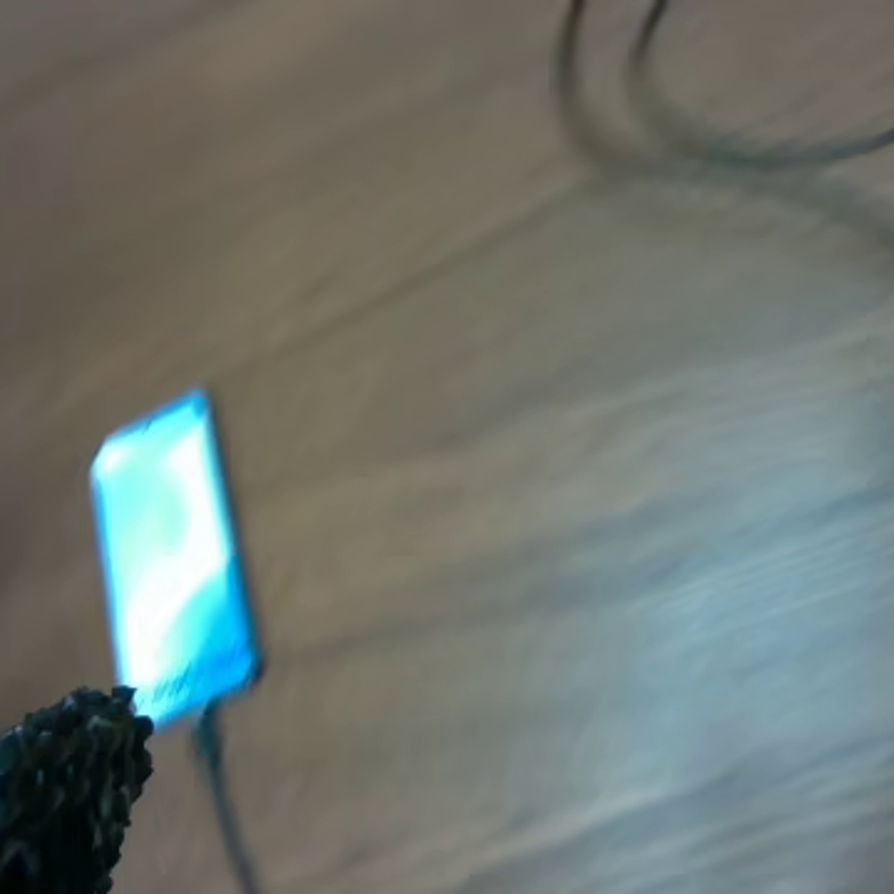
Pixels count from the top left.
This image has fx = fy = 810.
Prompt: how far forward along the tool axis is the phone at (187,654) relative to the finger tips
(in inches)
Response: 9.2 in.

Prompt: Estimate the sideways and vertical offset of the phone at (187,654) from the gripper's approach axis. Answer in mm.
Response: 171 mm left, 179 mm down.

